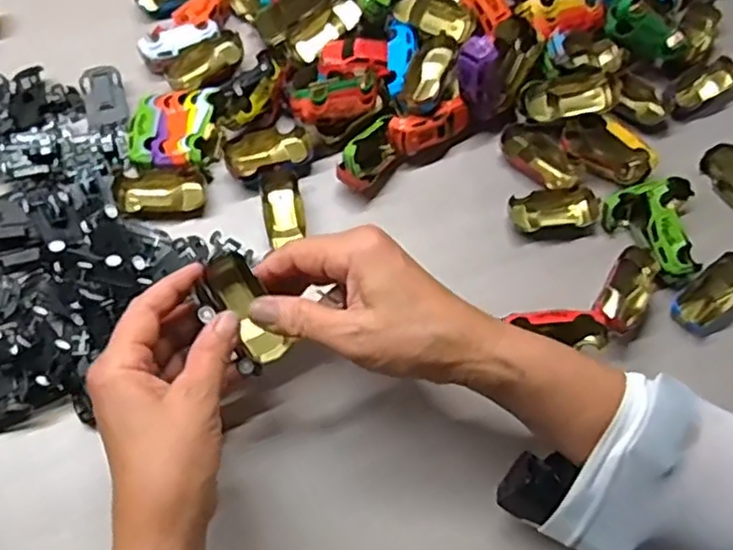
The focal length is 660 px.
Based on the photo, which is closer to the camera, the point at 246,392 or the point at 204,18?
the point at 246,392

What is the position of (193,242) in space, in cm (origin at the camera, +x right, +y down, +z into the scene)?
(-11.8, -2.1, 44.5)

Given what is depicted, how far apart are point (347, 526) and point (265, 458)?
6.8 cm

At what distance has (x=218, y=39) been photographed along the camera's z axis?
53.2 centimetres

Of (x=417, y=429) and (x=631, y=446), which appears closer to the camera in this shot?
(x=631, y=446)

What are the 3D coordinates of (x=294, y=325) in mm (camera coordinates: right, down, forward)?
(-38, 27, 341)

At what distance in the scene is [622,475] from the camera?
0.335 m

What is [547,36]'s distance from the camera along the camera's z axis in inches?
19.92

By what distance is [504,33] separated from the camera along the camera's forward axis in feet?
1.645

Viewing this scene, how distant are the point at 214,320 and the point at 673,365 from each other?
0.308 m

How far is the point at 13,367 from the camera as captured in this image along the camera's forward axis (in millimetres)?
395

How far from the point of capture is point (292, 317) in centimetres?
34.2

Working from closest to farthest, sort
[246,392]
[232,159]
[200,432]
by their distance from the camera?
1. [200,432]
2. [246,392]
3. [232,159]

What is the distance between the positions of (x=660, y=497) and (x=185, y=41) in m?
0.450

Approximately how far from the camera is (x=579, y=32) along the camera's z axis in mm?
526

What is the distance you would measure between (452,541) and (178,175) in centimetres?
31.3

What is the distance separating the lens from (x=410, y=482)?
42.1 centimetres

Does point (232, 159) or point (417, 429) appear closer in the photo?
point (417, 429)

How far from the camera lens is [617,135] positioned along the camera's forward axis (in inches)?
20.00

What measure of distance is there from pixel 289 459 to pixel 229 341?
0.107 m

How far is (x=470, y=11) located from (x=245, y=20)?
7.13 inches

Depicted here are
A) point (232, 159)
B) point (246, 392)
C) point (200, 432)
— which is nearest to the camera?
point (200, 432)

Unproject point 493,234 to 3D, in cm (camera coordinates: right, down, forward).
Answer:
(9.0, -2.7, 48.2)
